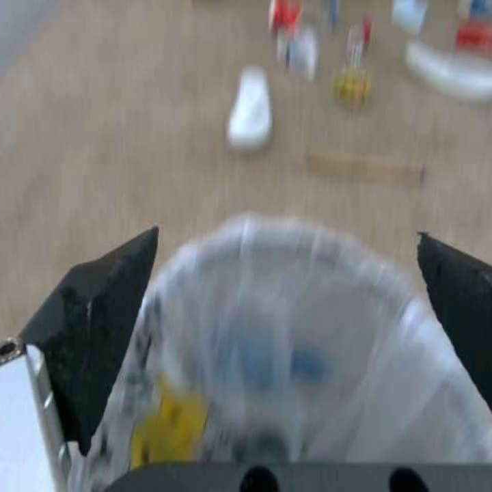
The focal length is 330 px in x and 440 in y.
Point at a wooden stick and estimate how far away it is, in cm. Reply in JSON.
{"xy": [348, 166], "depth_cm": 73.1}
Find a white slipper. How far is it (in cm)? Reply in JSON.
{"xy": [249, 125], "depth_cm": 77.7}
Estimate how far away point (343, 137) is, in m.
0.792
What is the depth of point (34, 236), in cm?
65.3
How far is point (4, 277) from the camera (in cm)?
59.9
